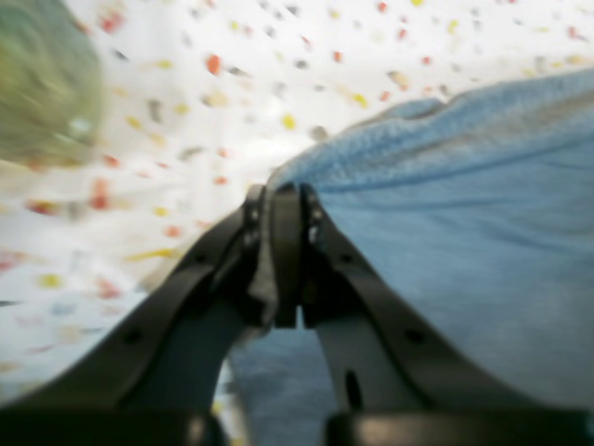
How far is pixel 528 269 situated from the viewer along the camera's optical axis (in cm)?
24.5

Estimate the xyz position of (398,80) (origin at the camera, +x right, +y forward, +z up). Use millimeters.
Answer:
(72, 247, 102)

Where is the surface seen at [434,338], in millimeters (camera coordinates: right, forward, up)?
(26, 65, -22)

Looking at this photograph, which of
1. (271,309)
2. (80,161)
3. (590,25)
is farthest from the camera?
(590,25)

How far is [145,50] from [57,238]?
0.131m

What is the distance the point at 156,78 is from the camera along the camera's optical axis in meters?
0.210

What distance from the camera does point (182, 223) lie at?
21.5cm

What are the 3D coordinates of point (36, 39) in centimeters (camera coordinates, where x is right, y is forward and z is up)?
(-13.8, 17.0, 9.7)

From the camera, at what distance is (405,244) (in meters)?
0.226

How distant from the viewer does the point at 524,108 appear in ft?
0.778

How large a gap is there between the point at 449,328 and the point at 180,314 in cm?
21.5

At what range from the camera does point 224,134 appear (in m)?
0.219

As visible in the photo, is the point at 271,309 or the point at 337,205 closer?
the point at 271,309

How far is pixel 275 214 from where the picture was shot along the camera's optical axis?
0.337ft

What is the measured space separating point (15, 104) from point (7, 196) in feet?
0.192

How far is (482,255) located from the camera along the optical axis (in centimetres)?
23.8

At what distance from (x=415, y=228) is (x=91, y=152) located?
21.3 cm

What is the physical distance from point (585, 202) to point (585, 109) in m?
0.065

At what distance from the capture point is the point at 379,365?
0.064 metres

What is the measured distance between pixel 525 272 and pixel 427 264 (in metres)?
0.076

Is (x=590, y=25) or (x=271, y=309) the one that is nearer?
(x=271, y=309)

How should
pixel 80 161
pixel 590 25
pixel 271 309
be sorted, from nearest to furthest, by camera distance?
pixel 271 309
pixel 80 161
pixel 590 25

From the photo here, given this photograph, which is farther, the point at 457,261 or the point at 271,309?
the point at 457,261
